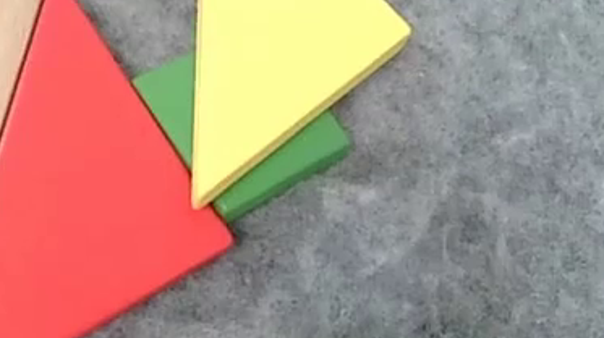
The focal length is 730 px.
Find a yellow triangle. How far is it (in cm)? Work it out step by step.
Pixel: (272, 26)
Opposite edges: (196, 43), (399, 49)
Span in pixels = √((399 − 196)² + (49 − 43)²) = 203 px
Actual span ≈ 4.9 cm
Depth = focal length × actual span / span in pixels = 730 × 4.9 / 203 = 17.6 cm
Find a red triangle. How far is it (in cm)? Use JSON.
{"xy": [72, 220], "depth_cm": 14.6}
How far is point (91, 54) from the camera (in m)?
0.15
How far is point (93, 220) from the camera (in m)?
0.15
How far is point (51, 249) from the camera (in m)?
0.14
